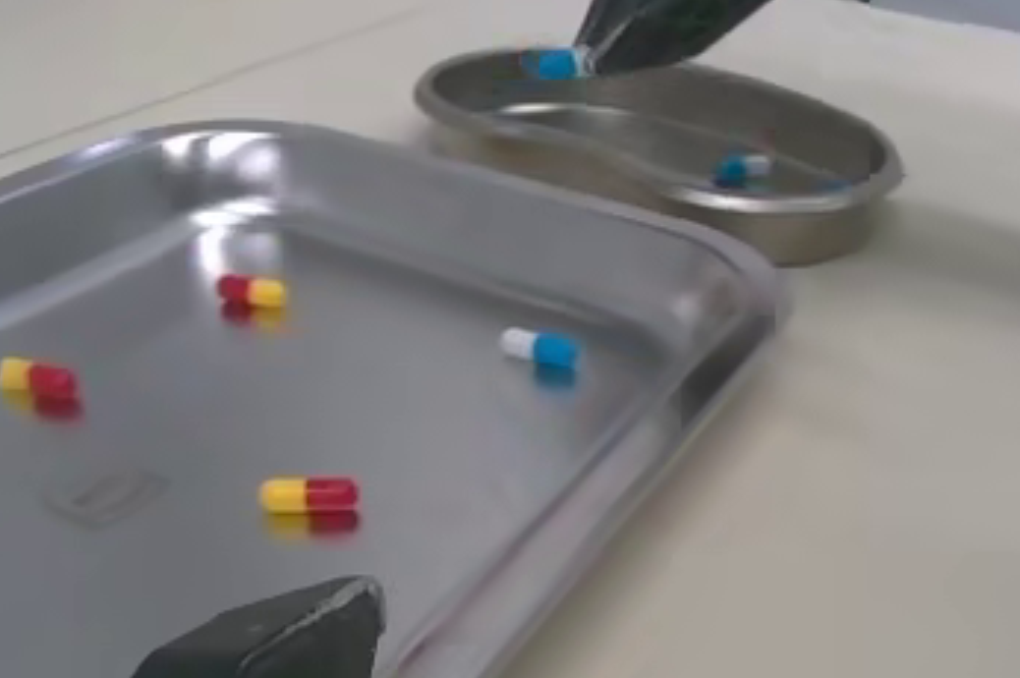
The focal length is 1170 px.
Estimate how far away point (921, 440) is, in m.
0.29
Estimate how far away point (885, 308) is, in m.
0.35
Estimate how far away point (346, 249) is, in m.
0.34
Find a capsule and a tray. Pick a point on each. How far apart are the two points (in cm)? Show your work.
Capsule: pixel (284, 496), depth ≈ 24.3 cm
Tray: pixel (841, 157), depth ≈ 40.9 cm
Offset in the image plane ≈ 18.4 cm
Depth offset = 40.9 − 24.3 = 16.6 cm
Straight-line distance = √(offset in the image plane² + depth offset²) = √(18.4² + 16.6²) = 24.8 cm
